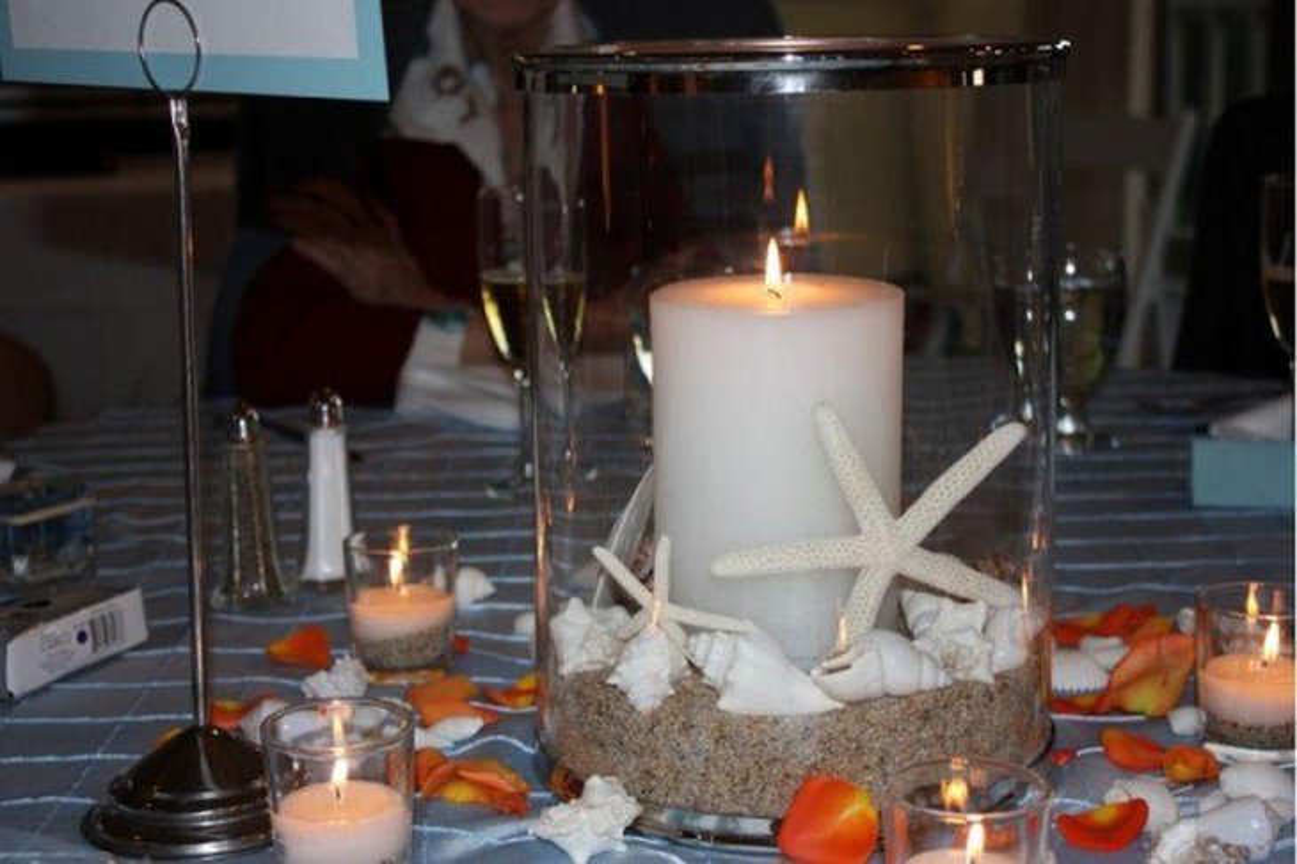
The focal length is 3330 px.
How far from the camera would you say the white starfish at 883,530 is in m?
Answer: 1.33
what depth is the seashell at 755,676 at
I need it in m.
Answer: 1.29
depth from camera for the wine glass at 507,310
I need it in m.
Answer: 1.92
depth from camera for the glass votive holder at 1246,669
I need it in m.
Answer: 1.42
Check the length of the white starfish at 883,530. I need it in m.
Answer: 0.13
